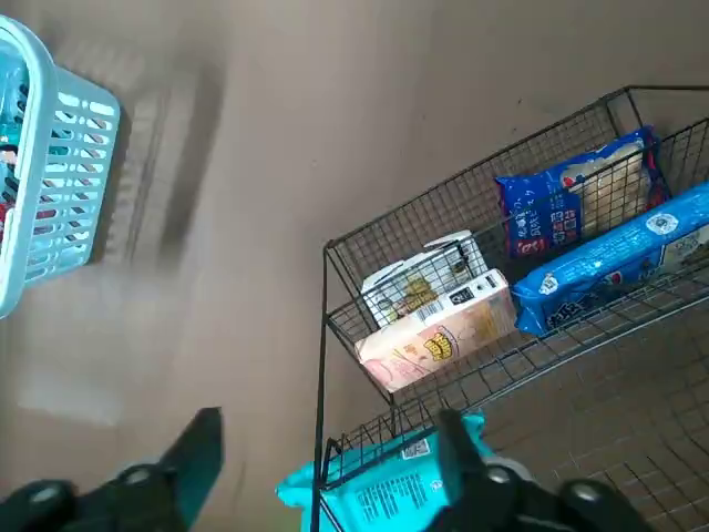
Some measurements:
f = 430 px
I'd like the distance from the camera to the teal bag seen at (377, 488). A rough figure will do.
Answer: about 23 centimetres
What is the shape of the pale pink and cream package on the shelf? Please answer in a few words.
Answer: A rectangular box
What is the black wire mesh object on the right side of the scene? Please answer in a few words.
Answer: A tiered wire rack
which one closer to camera, the cream pack seen at (438, 334) or the surface at (391, 284)?
Answer: the cream pack seen at (438, 334)
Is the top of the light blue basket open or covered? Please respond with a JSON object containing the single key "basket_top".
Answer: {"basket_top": "open"}
How far away from the viewer does the surface at (70, 229) sit? A rough figure will do.
Answer: about 55 centimetres
